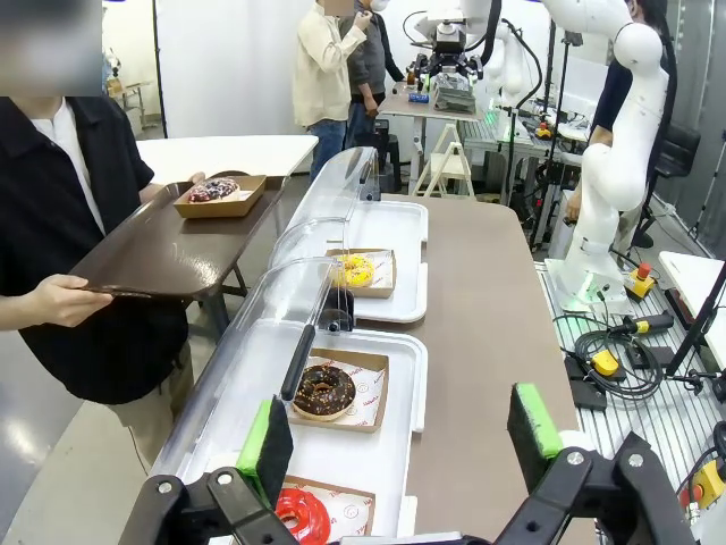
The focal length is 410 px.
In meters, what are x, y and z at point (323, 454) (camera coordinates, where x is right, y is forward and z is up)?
(-0.050, 0.507, -0.233)

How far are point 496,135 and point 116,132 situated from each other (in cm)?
204.4

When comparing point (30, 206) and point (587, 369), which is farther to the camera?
point (587, 369)

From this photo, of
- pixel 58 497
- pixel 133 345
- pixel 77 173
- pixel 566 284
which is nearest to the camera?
pixel 77 173

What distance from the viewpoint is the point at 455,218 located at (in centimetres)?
104.1

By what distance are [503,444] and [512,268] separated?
0.447 meters

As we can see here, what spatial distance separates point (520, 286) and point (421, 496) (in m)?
0.503

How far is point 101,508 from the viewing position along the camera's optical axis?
1.145 metres

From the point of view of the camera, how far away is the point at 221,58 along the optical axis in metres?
2.404

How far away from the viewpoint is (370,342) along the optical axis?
0.656 meters

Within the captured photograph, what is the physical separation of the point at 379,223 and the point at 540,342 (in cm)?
48.4

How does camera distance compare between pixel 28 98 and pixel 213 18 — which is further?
pixel 213 18

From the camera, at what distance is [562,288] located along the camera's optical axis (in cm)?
103.1

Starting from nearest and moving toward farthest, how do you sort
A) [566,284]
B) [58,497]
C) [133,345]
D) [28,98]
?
[28,98] → [133,345] → [566,284] → [58,497]

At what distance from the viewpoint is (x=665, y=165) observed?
2.154 metres

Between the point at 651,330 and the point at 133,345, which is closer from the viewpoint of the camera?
the point at 133,345

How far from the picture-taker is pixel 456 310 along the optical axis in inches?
29.70

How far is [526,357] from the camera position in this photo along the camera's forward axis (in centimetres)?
65.6

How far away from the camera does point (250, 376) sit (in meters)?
0.611

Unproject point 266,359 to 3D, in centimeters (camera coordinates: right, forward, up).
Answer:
(-15.4, 64.2, -13.1)

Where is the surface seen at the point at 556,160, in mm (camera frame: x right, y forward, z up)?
(1128, 2134, 679)

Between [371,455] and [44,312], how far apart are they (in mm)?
469

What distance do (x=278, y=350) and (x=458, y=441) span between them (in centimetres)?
31.9
